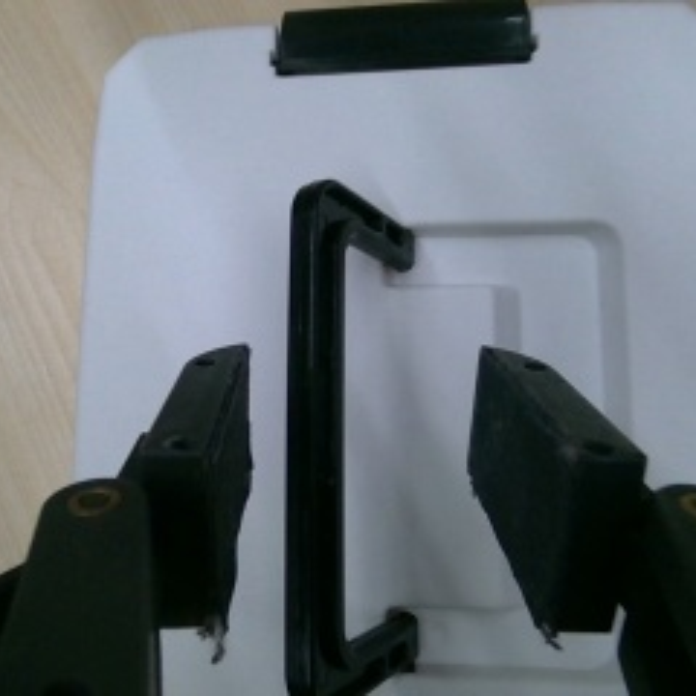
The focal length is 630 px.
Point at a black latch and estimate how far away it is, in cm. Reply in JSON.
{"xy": [401, 36], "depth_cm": 16.7}
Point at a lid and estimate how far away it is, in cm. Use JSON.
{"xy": [166, 218], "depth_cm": 17.0}
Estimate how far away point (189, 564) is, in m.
0.07
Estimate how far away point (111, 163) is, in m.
0.17
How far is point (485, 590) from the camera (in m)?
0.15
